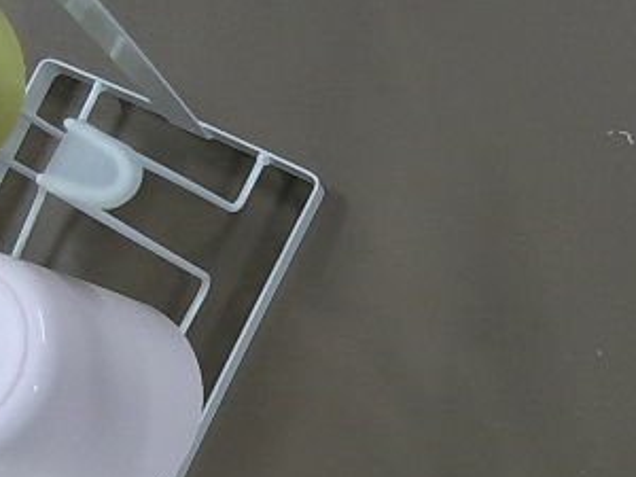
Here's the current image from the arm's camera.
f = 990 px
The estimated depth of the spot at (266,389) from the camera is 40.2 cm.
Given the spot at (408,20) and the spot at (3,79), the farther one from the lens is the spot at (408,20).
A straight line from the spot at (355,414) to the spot at (49,344) would be 16.8 cm long.
The distance from the camera to the spot at (355,414) is 39.5 cm.
